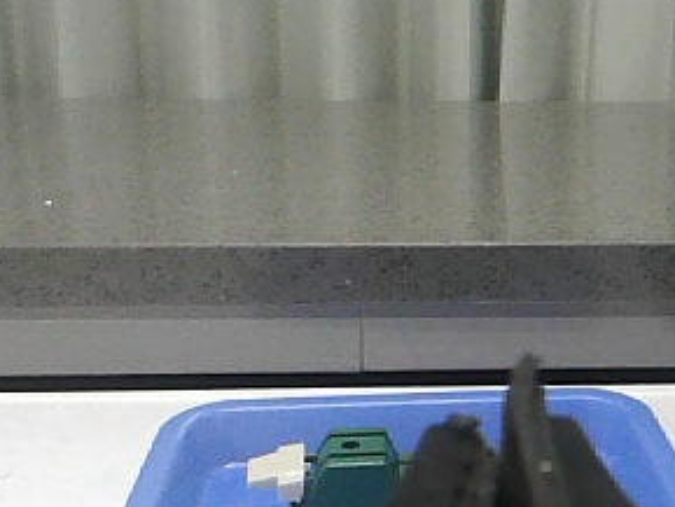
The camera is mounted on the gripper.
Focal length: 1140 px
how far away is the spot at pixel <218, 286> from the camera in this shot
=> Looks like 73.9 cm.
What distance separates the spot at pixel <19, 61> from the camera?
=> Somewhere near 139.7 cm.
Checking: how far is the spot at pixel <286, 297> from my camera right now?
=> Approximately 73.9 cm.
